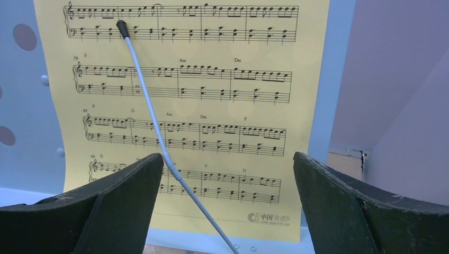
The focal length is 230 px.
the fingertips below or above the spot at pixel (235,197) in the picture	above
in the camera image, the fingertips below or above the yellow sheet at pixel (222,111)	below
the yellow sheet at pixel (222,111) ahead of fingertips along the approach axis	0.046m
